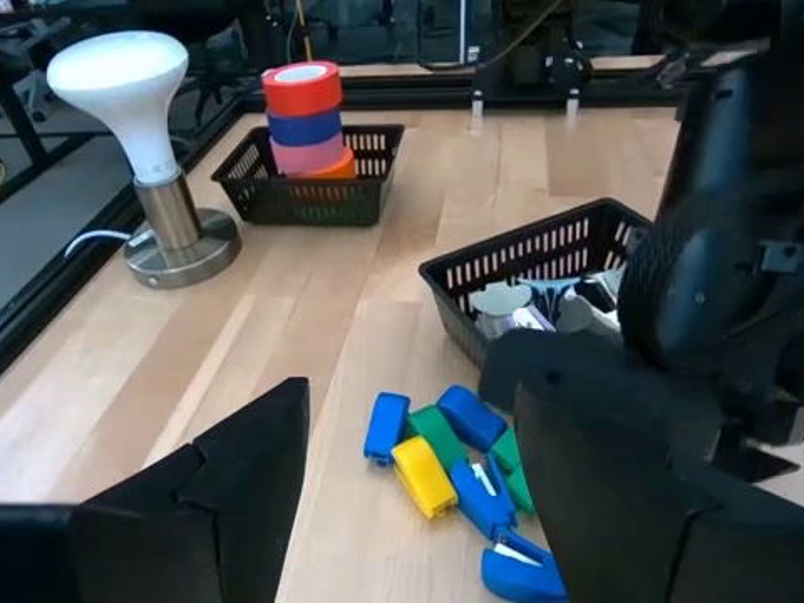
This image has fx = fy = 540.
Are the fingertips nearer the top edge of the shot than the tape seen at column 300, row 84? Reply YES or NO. NO.
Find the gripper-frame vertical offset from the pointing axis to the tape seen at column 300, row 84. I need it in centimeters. For the arm to point straight at the tape seen at column 300, row 84, its up/down shift in the gripper frame is 7.5 cm up.
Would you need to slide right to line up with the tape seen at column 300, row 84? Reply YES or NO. NO
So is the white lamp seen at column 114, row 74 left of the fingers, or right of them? From what I can see, left.
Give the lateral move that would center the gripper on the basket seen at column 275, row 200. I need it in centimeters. Around 8.6 cm to the left.
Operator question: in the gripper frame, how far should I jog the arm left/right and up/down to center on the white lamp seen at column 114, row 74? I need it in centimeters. Move the gripper 17.3 cm to the left and 7.9 cm up.
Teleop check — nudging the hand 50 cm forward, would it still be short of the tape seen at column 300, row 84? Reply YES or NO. NO
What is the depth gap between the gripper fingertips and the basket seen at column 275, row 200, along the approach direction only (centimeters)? That'd be 38.4 cm.
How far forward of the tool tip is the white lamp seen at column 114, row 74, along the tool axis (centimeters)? About 28.9 cm along the axis.
